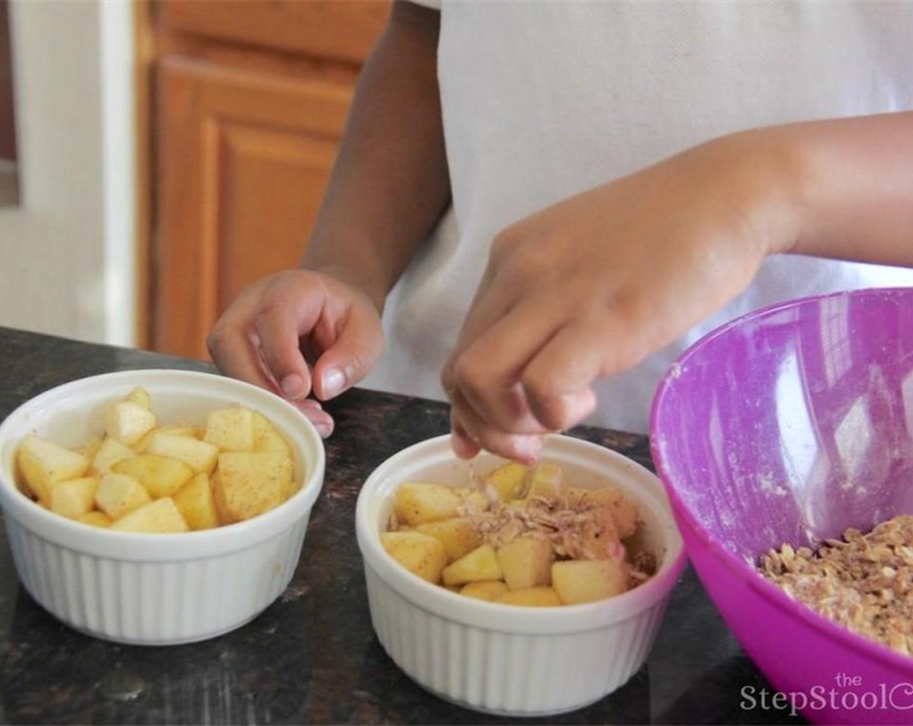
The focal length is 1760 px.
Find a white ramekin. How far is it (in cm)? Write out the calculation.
Position in the image: (514, 633)
Edges: (369, 583), (662, 611)
Apparent span = √((662 - 369)² + (611 - 583)²) = 294 px
True span ≈ 9.4 cm
Distance from the camera = focal length · true span / apparent span = 1760 · 9.4 / 294 = 56.3 cm
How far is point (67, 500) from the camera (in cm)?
57.4
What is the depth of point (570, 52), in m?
0.753
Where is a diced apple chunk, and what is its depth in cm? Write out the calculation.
Position in the image: (156, 473)
Edges: (113, 465), (189, 480)
Apparent span = √((189 - 113)² + (480 - 465)²) = 77 px
True span ≈ 2.6 cm
Distance from the camera = focal length · true span / apparent span = 1760 · 2.6 / 77 = 59.4 cm
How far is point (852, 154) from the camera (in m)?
0.577
